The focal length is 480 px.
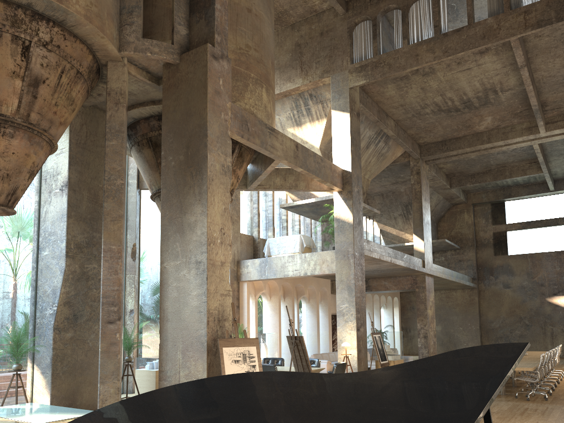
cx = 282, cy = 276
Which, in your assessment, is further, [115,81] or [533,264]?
[533,264]

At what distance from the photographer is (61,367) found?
9656 millimetres

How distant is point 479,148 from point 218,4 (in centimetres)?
1440

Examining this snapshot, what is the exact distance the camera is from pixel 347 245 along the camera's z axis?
46.0 ft

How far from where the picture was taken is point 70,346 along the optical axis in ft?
32.3

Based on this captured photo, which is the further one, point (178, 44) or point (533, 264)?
point (533, 264)

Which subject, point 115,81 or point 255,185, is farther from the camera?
point 255,185

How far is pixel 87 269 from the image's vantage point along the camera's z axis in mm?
9915

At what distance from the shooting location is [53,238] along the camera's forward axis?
32.2ft

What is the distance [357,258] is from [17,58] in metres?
9.60

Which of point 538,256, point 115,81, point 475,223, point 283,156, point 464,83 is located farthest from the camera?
point 475,223

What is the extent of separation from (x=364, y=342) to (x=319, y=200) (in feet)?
18.5

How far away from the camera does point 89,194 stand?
1009cm

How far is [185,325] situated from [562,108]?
53.8 feet

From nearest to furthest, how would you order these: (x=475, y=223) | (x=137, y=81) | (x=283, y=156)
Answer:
(x=137, y=81), (x=283, y=156), (x=475, y=223)

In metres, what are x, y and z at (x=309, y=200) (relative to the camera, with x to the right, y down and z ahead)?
(0.98, -2.73, 17.34)

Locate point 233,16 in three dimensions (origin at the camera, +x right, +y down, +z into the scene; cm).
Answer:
(-106, -573, 1067)

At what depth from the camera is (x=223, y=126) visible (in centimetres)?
834

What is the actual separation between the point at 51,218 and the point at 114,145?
2704 millimetres

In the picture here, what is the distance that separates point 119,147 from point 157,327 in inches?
1858

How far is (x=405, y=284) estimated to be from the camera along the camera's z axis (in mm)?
20465

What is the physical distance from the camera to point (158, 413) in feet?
4.48

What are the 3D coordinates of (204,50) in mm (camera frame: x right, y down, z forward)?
(-1308, -3828, 8179)
